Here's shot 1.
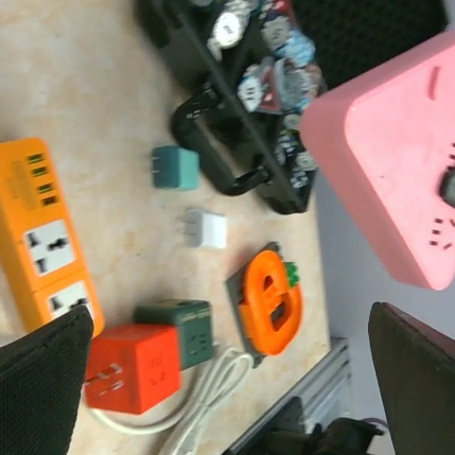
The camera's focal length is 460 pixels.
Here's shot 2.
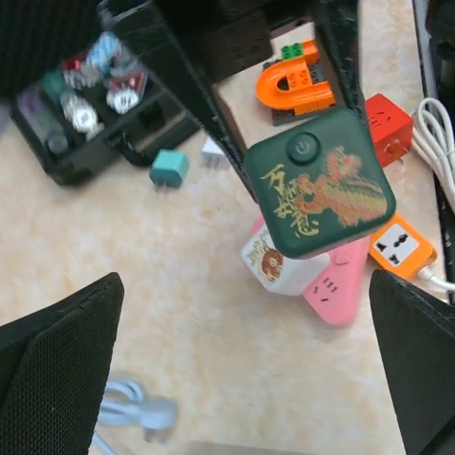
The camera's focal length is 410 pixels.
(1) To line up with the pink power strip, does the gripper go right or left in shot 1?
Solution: right
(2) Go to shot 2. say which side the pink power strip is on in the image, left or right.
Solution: right
